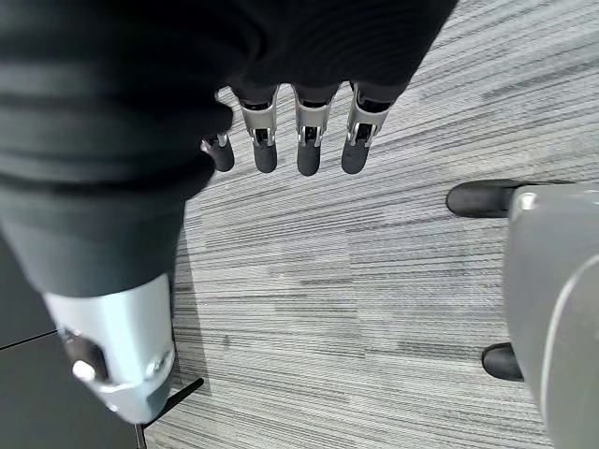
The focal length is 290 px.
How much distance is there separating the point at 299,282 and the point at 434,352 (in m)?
0.323

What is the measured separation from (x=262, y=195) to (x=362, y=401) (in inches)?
21.66

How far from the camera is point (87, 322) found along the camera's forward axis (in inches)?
2.47

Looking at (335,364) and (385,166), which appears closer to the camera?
(385,166)

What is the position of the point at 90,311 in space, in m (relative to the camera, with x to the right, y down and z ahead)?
(-0.040, 0.015, 0.062)

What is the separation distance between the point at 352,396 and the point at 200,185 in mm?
760

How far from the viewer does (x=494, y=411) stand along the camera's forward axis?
544 millimetres

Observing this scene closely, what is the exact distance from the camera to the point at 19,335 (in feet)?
1.917

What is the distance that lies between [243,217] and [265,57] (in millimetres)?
744

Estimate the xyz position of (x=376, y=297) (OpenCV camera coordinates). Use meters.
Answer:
(0.197, 0.125, 0.635)

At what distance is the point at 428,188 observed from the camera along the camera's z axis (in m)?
0.558

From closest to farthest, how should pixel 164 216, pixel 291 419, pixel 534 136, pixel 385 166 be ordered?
1. pixel 164 216
2. pixel 534 136
3. pixel 385 166
4. pixel 291 419

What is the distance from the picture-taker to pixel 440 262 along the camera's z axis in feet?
1.841

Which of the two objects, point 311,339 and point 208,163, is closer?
point 208,163

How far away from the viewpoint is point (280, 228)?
751 millimetres

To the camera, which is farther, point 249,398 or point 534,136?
point 249,398

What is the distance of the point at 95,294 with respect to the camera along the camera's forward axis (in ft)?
0.200

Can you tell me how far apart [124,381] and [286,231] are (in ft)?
2.209

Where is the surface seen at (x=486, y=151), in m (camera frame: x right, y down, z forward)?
(0.345, -0.152, 0.509)

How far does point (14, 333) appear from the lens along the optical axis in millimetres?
579

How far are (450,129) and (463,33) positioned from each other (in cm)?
15.9

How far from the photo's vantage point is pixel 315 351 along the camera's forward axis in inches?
29.15

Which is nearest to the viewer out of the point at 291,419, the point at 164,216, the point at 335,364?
the point at 164,216
